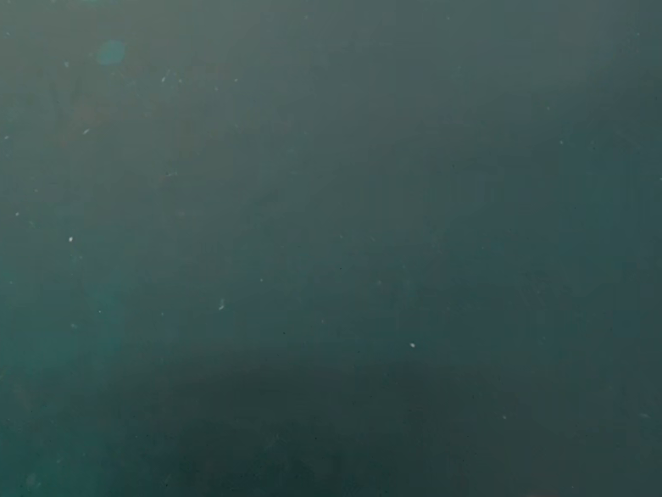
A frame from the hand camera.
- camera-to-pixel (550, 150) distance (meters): 0.25
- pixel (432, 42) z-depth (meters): 0.28
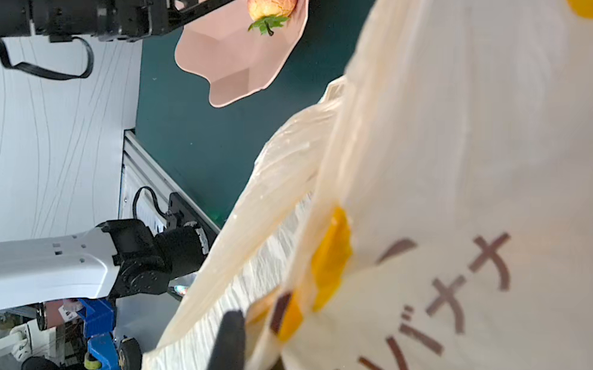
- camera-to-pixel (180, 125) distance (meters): 0.60
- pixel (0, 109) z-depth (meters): 0.63
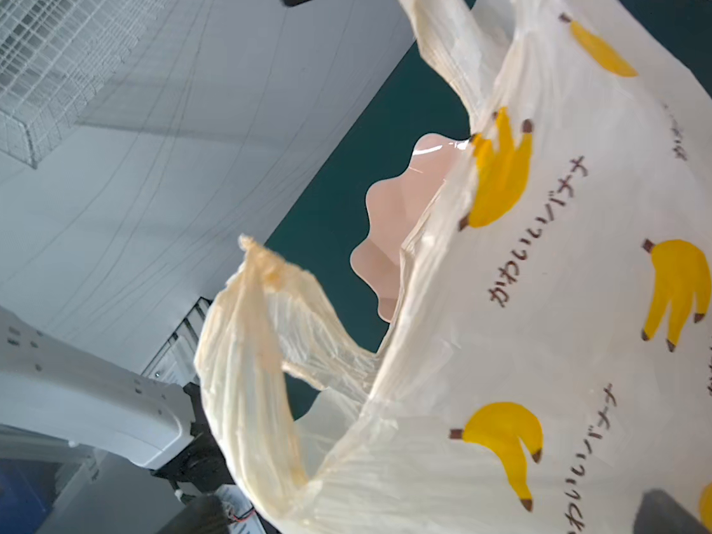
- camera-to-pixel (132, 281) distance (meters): 0.77
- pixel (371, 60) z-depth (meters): 0.78
